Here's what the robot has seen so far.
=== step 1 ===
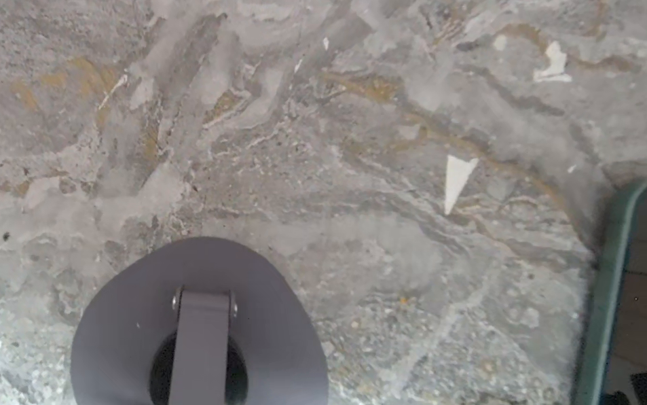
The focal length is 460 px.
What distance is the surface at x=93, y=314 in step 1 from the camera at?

About 5.6 inches.

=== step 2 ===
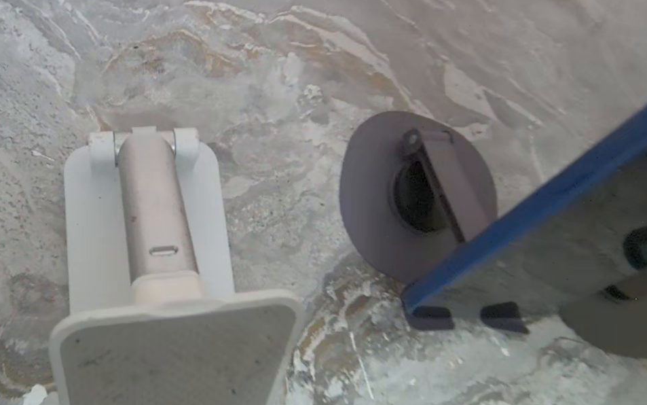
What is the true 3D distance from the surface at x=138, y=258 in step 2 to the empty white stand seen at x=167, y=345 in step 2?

I get 1.4 inches.

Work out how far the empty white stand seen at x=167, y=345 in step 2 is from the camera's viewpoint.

The camera is 4.2 inches from the empty white stand seen at x=167, y=345 in step 2.

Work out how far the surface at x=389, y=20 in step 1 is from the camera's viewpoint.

Depth: 6.7 inches.

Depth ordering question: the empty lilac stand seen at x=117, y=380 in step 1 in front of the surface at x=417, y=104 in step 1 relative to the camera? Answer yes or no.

yes

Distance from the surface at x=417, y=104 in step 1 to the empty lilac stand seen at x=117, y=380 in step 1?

Just about 5.3 inches.

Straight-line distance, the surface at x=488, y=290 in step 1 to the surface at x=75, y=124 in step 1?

About 5.9 inches, straight-line.

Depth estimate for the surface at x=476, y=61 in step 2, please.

About 11.4 inches from the camera.

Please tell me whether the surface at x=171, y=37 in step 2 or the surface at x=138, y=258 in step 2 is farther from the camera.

The surface at x=171, y=37 in step 2, it's more distant.

